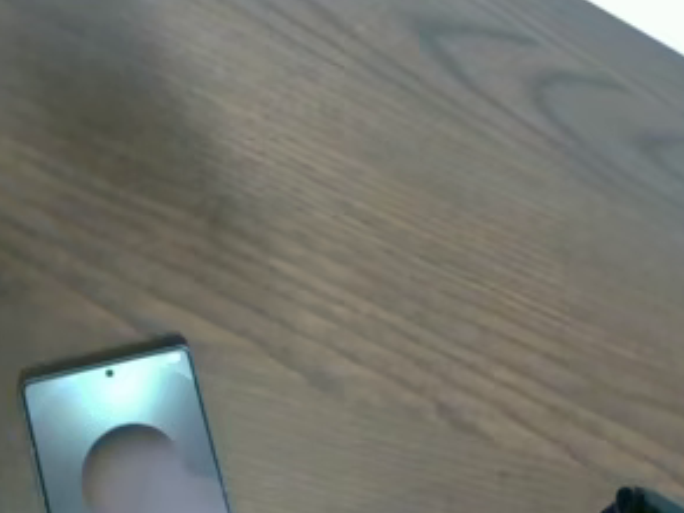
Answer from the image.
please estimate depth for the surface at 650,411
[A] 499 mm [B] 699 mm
[A] 499 mm
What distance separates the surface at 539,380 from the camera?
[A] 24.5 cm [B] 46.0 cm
[B] 46.0 cm
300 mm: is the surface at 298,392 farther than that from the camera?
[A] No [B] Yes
[B] Yes
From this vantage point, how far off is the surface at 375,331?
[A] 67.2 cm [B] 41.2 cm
[B] 41.2 cm
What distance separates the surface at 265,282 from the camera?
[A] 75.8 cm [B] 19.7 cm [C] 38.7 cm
[C] 38.7 cm
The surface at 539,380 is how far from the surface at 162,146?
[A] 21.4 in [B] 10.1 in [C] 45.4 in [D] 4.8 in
[B] 10.1 in
